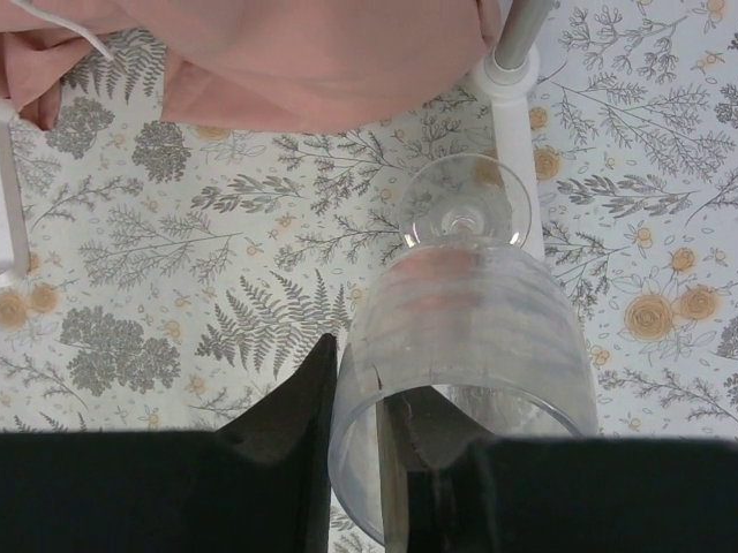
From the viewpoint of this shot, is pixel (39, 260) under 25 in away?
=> yes
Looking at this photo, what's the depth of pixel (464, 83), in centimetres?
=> 43.8 cm
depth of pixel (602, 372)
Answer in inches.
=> 17.2 in
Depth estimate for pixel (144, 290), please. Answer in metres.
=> 0.481 m
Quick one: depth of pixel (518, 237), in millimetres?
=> 422 mm
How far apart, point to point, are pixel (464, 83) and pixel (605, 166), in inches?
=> 5.6 in
